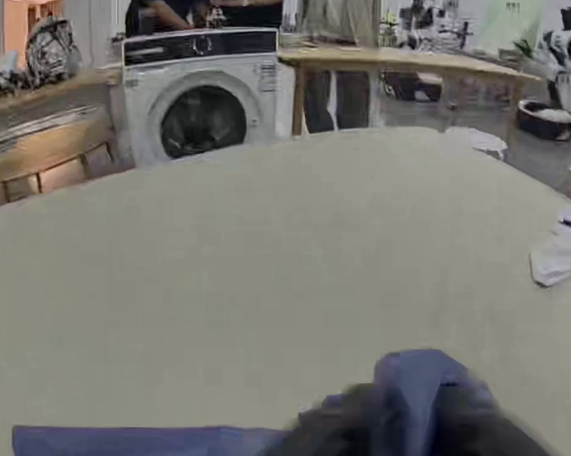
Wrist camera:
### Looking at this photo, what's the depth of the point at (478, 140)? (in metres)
Roughly 1.36 m.

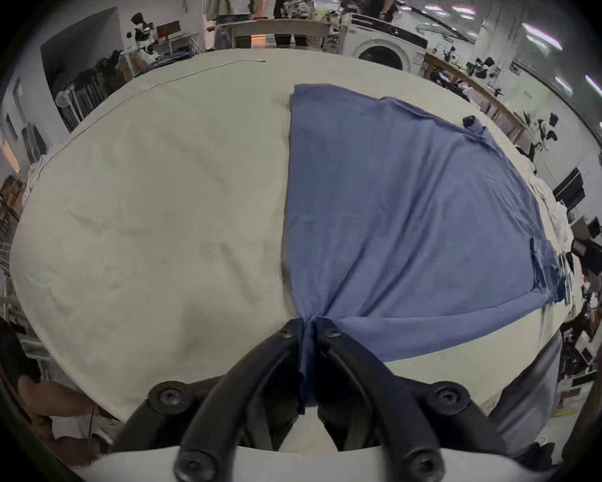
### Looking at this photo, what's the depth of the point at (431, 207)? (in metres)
Roughly 0.20 m.

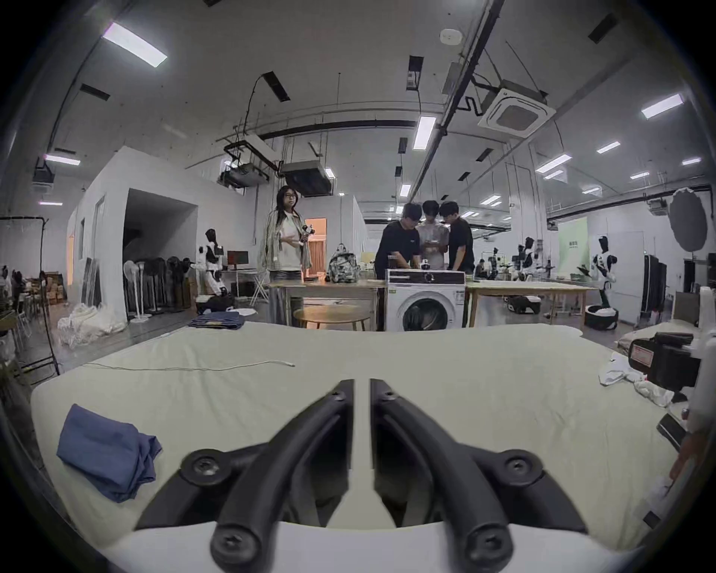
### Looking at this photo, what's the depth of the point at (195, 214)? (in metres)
Roughly 3.81 m.

